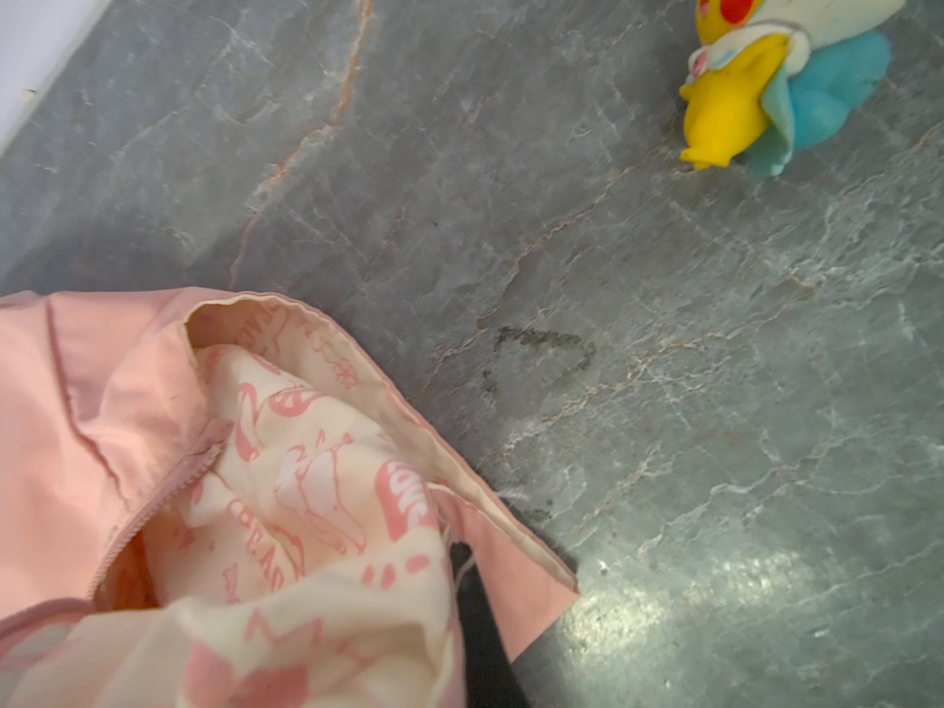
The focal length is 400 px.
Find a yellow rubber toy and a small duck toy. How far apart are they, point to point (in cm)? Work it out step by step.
Yellow rubber toy: pixel (725, 119), depth ~ 11.5 cm
Small duck toy: pixel (788, 65), depth ~ 10.5 cm
Difference across the image ~ 1.3 cm
Depth difference = 11.5 - 10.5 = 1.0 cm
Straight-line distance = sqrt(difference across the image**2 + depth difference**2) = sqrt(1.3**2 + 1.0**2) = 1.6 cm
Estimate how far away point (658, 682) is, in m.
0.162
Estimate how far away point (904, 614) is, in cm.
13.4
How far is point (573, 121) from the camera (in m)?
0.158
